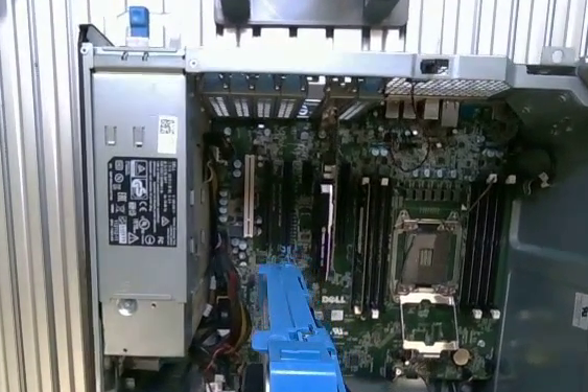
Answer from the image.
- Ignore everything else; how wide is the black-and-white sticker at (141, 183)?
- Approximately 5.1 cm.
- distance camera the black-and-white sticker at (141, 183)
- Approximately 30.4 cm.
